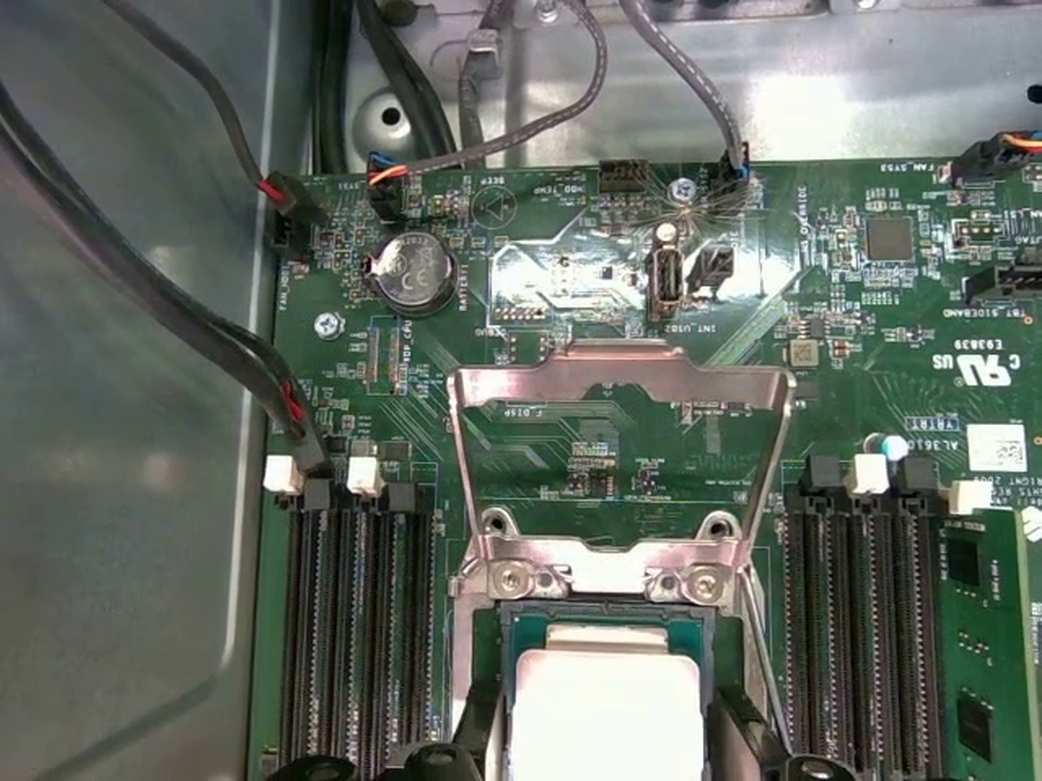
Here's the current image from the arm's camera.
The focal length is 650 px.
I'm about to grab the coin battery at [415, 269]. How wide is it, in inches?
My estimate is 0.9 inches.
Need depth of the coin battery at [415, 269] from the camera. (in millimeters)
169 millimeters.
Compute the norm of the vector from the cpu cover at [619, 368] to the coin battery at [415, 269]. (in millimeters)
Close to 79 millimeters.
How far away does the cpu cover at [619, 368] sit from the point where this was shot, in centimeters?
It's roughly 11.0 centimeters from the lens.
